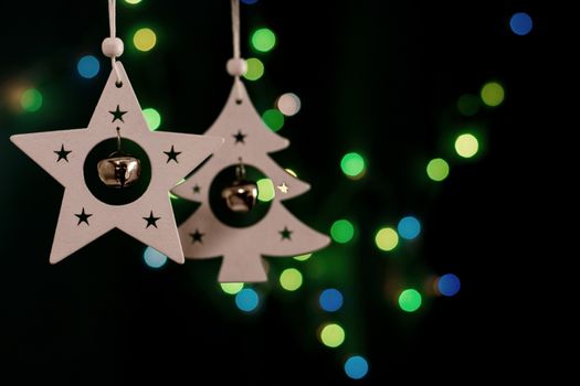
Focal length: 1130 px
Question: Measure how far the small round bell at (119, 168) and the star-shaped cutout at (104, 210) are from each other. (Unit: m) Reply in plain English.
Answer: Straight-line distance, the small round bell at (119, 168) to the star-shaped cutout at (104, 210): 0.018 metres.

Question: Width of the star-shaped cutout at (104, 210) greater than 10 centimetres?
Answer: No

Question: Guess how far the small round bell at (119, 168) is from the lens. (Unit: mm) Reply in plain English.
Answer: The small round bell at (119, 168) has a depth from the camera of 391 millimetres.

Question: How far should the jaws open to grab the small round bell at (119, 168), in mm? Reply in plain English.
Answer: Width-wise, the small round bell at (119, 168) comes in at 15 millimetres.

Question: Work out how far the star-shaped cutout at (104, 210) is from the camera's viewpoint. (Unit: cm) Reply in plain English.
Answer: The star-shaped cutout at (104, 210) has a depth from the camera of 40.0 centimetres.

